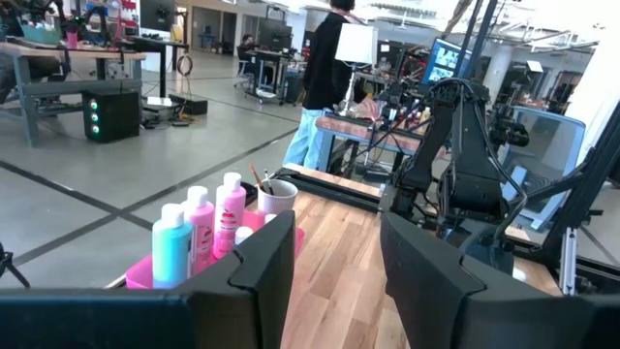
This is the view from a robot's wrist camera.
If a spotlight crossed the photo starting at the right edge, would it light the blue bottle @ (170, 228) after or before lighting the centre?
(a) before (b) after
(b) after
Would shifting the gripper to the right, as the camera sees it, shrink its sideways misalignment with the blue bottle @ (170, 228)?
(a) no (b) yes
(a) no
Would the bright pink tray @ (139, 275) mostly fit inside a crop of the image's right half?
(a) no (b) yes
(a) no
